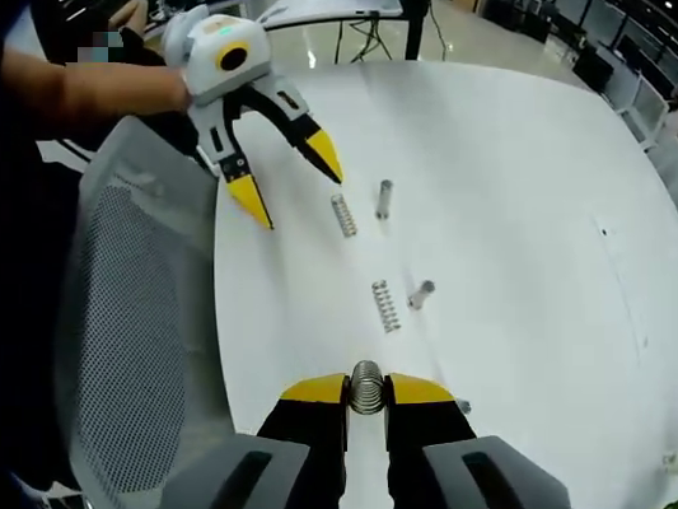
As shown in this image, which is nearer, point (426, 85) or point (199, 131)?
point (199, 131)

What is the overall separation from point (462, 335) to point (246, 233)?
26.9 cm

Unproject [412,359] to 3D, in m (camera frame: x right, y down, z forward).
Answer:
(0.071, 0.103, 0.243)

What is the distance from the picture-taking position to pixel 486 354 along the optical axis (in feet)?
0.778

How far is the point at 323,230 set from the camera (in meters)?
0.307

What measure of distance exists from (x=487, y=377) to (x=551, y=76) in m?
3.480

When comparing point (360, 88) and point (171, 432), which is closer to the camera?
point (171, 432)

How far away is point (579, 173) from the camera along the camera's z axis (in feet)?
1.108

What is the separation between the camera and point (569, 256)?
27.5cm

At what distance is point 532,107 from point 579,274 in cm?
39.7

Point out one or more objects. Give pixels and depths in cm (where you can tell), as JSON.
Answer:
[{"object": "spring", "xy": [366, 390], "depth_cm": 10.9}, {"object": "mesh chair", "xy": [131, 327]}]

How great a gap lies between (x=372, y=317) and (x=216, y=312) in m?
0.171

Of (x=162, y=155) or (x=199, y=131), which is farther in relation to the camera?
(x=162, y=155)

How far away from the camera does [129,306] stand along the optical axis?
0.206 m

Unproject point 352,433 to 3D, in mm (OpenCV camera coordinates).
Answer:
(11, 170, 216)

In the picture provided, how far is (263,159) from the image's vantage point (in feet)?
1.186

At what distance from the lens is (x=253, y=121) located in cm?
40.4

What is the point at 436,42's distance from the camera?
1.894 meters
